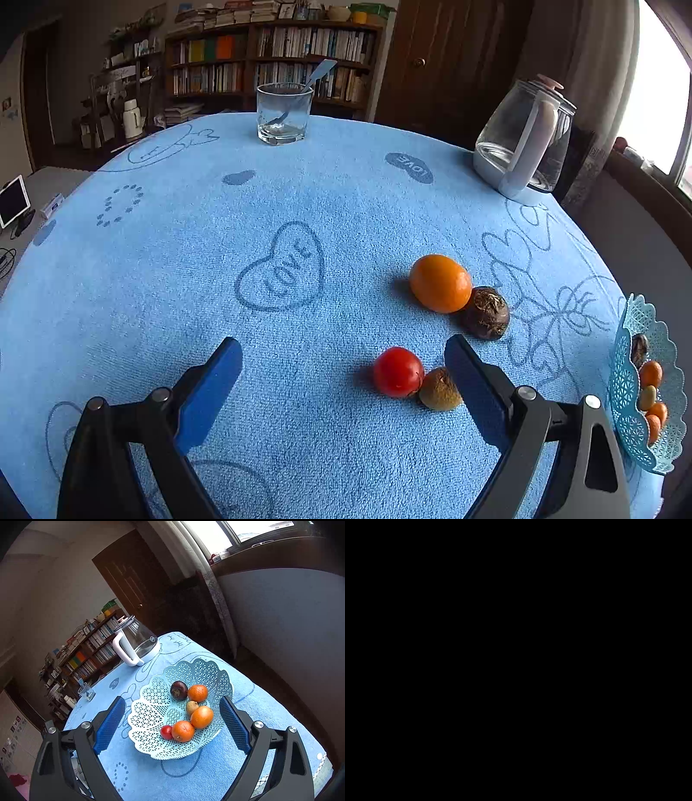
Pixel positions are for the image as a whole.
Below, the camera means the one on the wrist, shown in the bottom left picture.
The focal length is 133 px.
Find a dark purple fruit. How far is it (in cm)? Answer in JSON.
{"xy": [178, 690], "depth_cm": 27.5}
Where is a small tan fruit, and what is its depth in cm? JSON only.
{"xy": [192, 707], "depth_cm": 22.4}
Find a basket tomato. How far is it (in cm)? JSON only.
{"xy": [167, 732], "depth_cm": 21.3}
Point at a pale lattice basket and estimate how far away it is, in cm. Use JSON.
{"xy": [151, 727], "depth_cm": 24.8}
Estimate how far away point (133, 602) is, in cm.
171.5
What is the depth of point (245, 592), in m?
0.636
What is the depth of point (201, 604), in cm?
106.7
